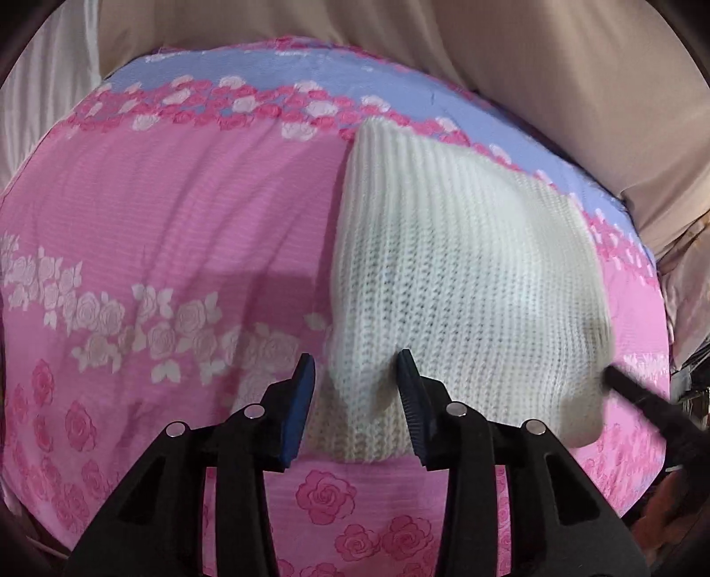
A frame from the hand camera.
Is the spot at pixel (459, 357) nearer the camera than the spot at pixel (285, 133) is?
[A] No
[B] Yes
B
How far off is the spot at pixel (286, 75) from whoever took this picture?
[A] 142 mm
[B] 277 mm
B
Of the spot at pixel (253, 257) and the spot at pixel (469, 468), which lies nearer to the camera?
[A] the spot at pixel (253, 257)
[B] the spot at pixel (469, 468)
B
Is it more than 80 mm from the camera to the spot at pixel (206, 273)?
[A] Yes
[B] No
A
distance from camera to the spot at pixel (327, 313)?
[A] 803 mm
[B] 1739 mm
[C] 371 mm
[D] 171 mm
D
